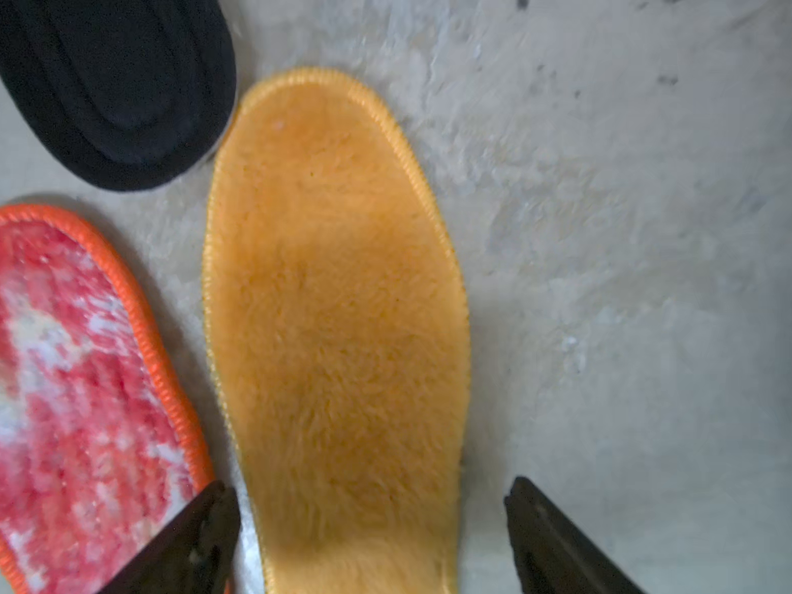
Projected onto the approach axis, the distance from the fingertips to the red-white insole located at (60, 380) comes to 2 cm.
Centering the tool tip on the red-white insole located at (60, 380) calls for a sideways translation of 10 cm to the left.
